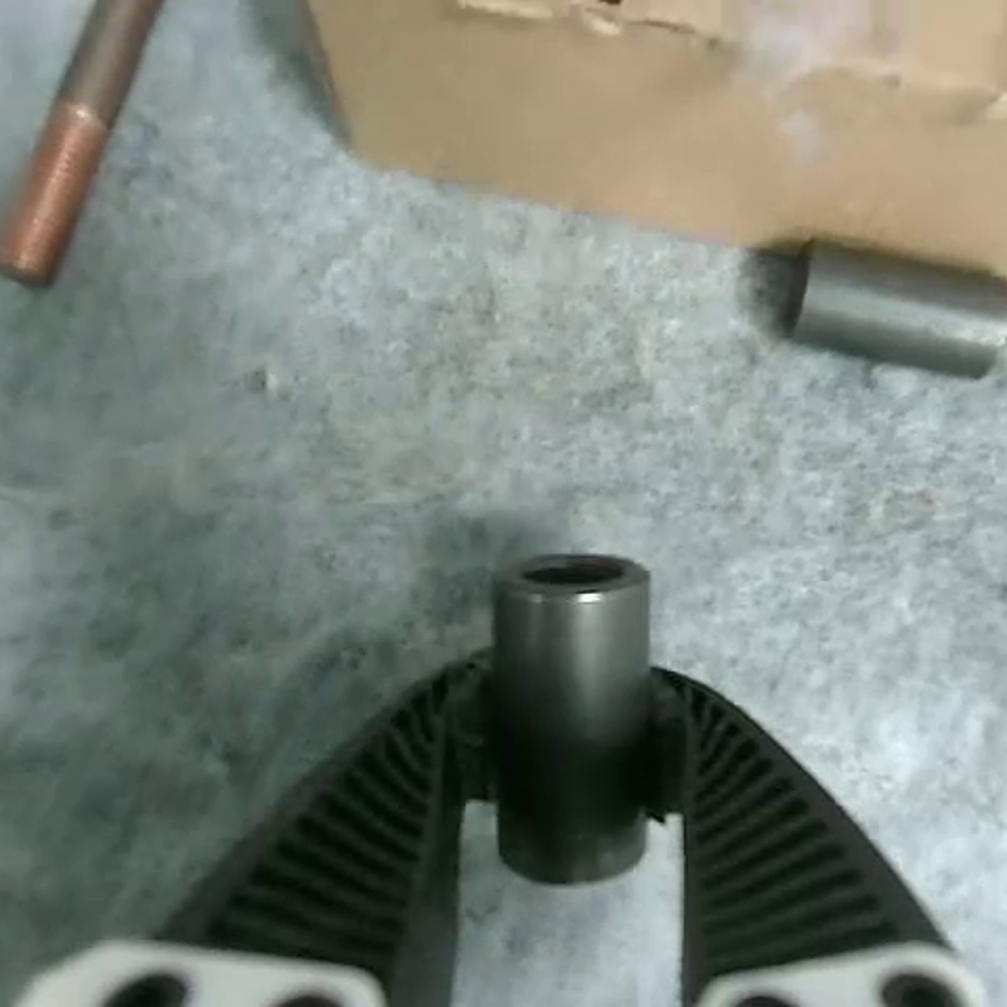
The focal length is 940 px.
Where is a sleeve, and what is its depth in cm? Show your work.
Pixel: (573, 632)
Opposite edges: (558, 555), (589, 879)
Size in the image = √((589 - 558)² + (879 - 555)²) = 325 px
True size ≈ 3.9 cm
Distance from the camera = focal length · true size / size in the image = 940 · 3.9 / 325 = 11.3 cm
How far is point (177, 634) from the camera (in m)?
0.143
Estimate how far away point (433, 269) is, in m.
0.167
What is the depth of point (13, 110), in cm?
16.9
